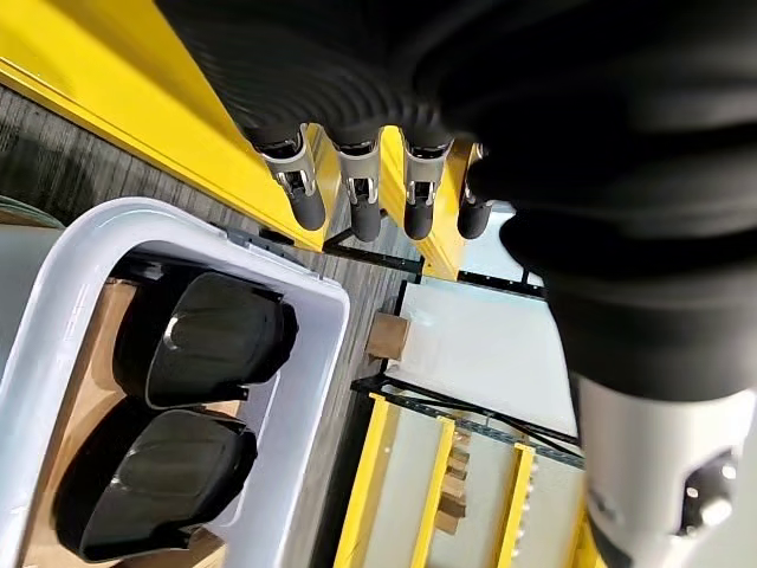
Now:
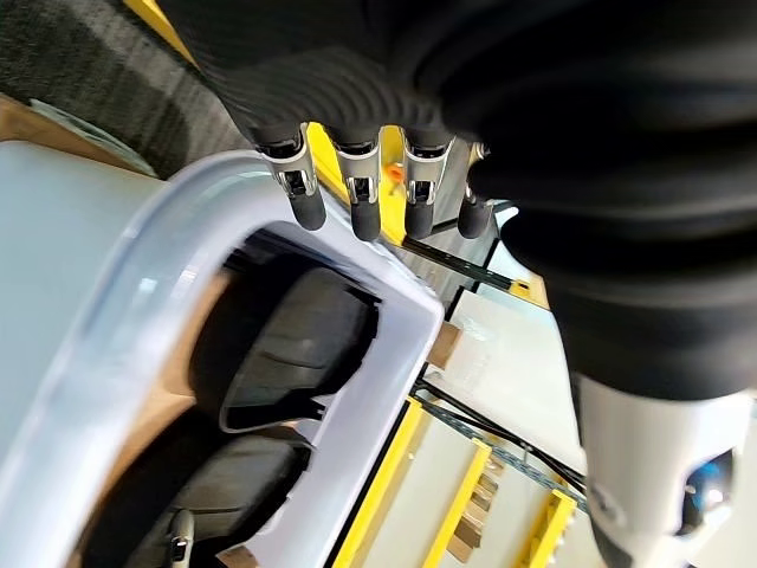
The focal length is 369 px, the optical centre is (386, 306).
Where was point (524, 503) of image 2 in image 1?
[496, 465]
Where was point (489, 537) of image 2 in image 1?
[472, 505]
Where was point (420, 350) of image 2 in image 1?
[339, 337]
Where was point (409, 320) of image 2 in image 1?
[321, 311]
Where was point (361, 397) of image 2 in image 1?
[295, 383]
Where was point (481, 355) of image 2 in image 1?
[433, 340]
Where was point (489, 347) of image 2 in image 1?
[438, 331]
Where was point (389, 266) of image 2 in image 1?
[275, 261]
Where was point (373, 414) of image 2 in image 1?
[308, 396]
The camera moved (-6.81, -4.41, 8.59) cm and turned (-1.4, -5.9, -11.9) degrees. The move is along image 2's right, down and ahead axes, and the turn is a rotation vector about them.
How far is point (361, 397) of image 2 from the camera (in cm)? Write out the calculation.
Same point in image 1: (295, 383)
Lens distortion: small
With the camera's turn undone = (295, 383) rotated by (1.4, 5.9, 11.9) degrees = (322, 356)
Parallax in y = 356 - 397 = -41 px
Pixels from centre = 356 - 306 = 50 px
Depth = (focal length * move down - pixels from centre * move ahead) / parallax = (369 * (-4.41) - 50 * 8.59) / (-41) = (-1627.29 - 429.5) / (-41) = -2056.79 / (-41) = 50.2 cm
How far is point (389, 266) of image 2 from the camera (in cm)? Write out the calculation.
Same point in image 1: (275, 261)
Lens distortion: small
With the camera's turn undone = (275, 261) rotated by (1.4, 5.9, 11.9) degrees = (327, 235)
Parallax in x = 327 - 389 = -62 px
Pixels from centre = 327 - 386 = -59 px
Depth = (focal length * move right - pixels from centre * move ahead) / parallax = (369 * (-6.81) - (-59) * 8.59) / (-62) = (-2512.89 - (-506.81)) / (-62) = -2006.08 / (-62) = 32.4 cm
